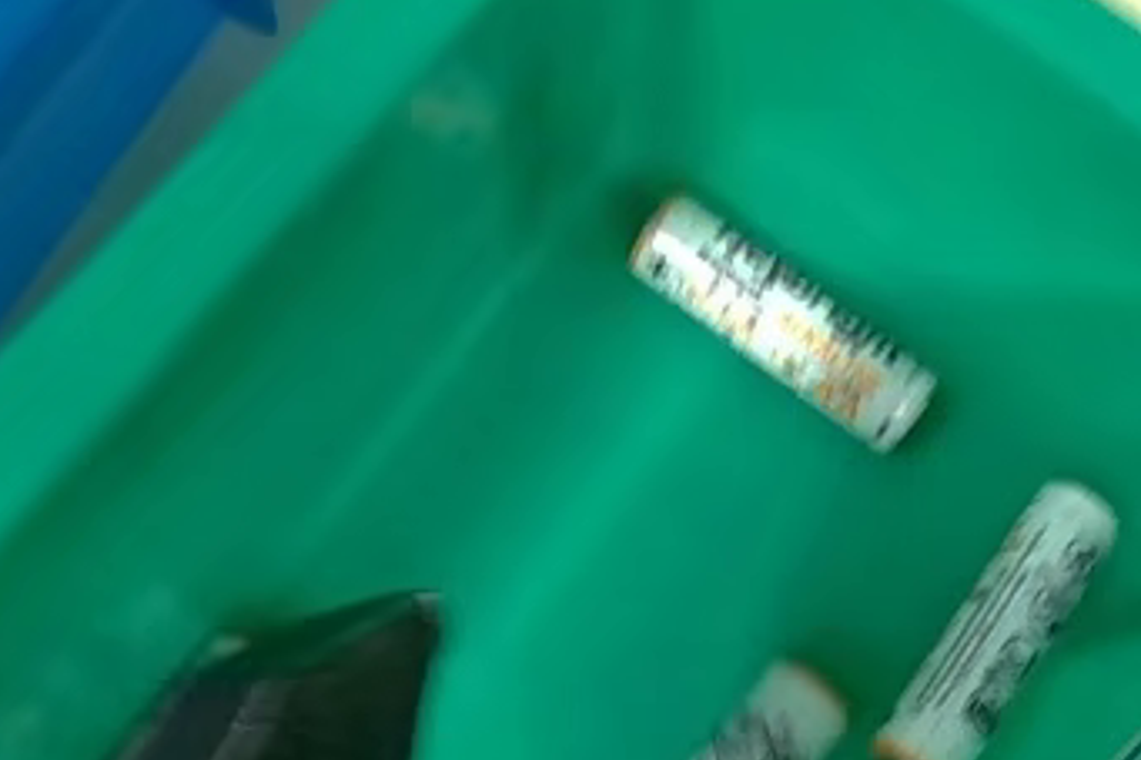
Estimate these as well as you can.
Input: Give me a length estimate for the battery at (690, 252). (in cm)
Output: 5.3
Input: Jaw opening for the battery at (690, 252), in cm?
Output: 1.5
